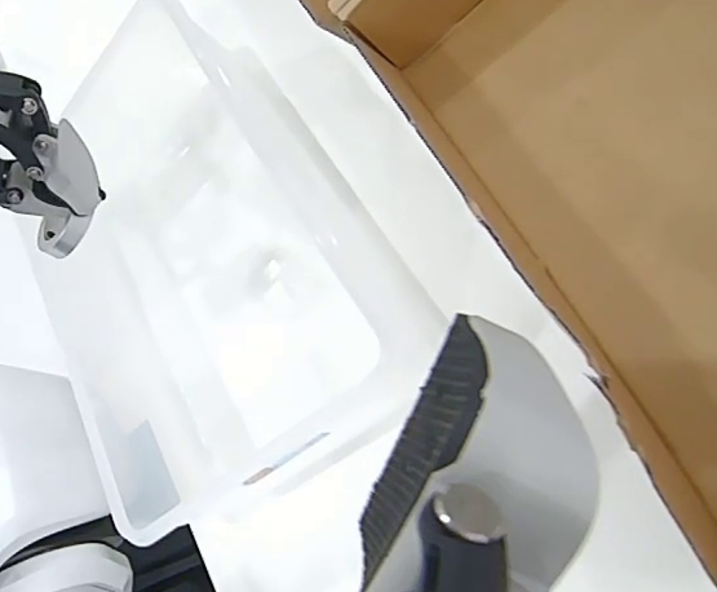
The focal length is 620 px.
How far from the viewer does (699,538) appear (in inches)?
9.65

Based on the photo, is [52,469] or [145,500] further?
[52,469]

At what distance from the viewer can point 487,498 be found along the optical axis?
8.2cm

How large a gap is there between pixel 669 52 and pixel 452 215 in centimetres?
11.8

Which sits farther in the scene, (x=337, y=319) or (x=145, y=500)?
(x=337, y=319)

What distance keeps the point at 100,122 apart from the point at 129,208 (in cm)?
8.5

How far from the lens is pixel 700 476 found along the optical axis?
0.300 metres

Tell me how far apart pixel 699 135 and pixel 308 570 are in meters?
0.303

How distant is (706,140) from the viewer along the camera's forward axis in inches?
12.70

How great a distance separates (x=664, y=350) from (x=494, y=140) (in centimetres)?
13.3

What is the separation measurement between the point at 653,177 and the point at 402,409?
0.163m

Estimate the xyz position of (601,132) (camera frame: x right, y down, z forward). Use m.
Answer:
(0.111, -0.077, 0.343)

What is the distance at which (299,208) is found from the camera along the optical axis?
422mm

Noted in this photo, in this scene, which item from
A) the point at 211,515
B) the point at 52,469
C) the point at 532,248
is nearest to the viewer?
the point at 532,248

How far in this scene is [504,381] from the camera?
0.300 ft

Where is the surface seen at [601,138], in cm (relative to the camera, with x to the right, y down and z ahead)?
(11.1, -7.4, 34.3)

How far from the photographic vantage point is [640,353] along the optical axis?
12.58 inches

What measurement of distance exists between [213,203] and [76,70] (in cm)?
24.7

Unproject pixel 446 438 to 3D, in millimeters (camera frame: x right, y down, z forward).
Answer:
(11, 19, 90)

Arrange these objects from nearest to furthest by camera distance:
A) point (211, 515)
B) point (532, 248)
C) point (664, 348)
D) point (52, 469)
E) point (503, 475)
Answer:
point (503, 475)
point (664, 348)
point (532, 248)
point (211, 515)
point (52, 469)

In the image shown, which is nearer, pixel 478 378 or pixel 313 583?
pixel 478 378

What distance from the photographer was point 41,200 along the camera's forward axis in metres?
0.314

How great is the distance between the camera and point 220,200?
457 millimetres
